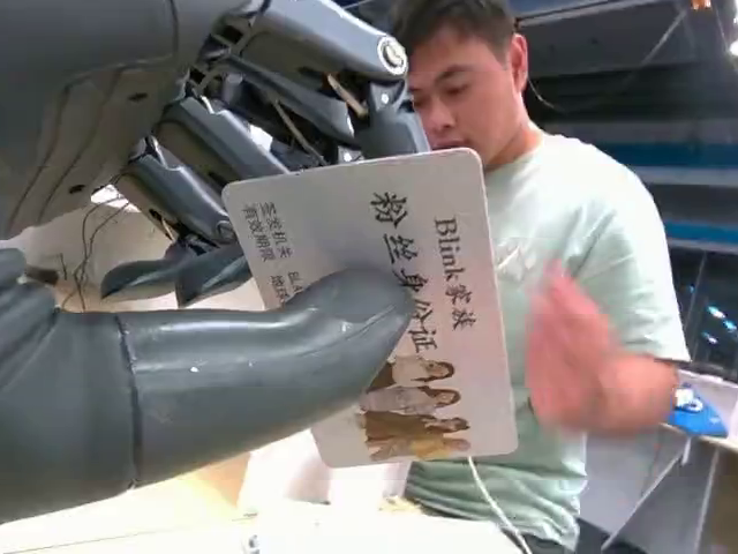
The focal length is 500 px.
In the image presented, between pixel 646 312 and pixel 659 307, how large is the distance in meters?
0.016

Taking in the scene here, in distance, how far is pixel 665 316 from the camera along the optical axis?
0.552 meters

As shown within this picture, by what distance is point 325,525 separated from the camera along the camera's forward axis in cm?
39.1

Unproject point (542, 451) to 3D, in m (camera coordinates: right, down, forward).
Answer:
(0.230, 0.232, 0.648)

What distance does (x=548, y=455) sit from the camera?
0.647 metres

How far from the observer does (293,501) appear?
42.2cm

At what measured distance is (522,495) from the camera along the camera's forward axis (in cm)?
63.7

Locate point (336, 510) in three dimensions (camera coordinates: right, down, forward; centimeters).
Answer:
(-2.7, 19.6, 41.3)

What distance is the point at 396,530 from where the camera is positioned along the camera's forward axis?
414mm

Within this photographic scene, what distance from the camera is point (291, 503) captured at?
40.5cm

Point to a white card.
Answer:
(466, 375)

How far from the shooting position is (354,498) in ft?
1.501
